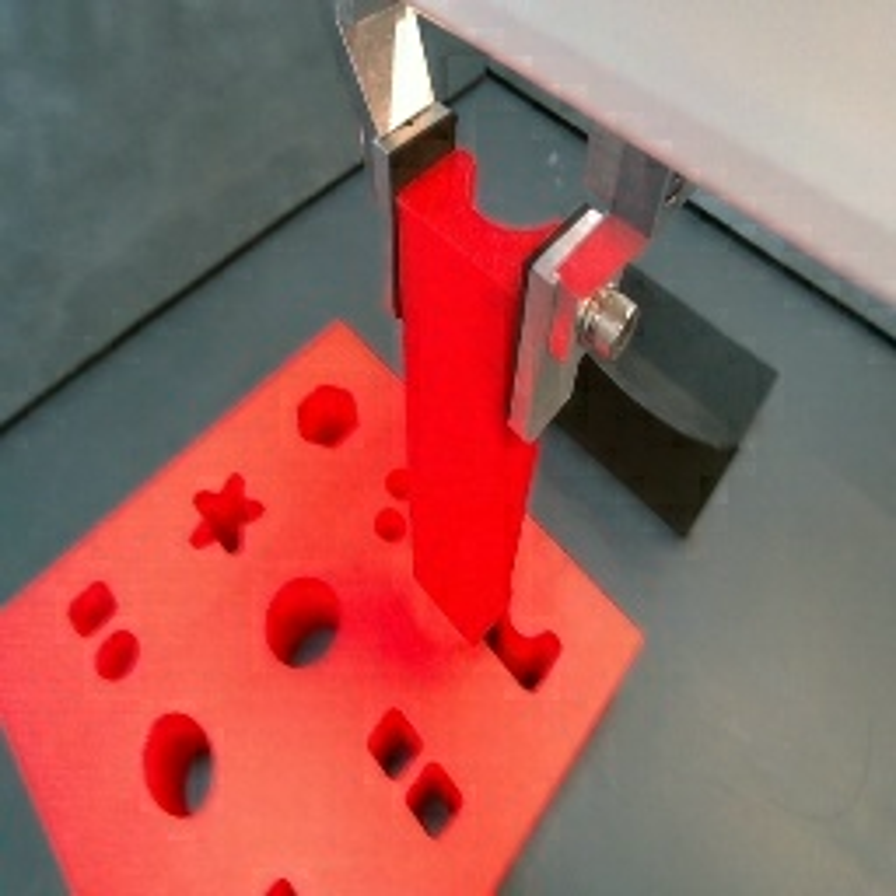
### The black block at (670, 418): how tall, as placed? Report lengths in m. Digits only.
0.064

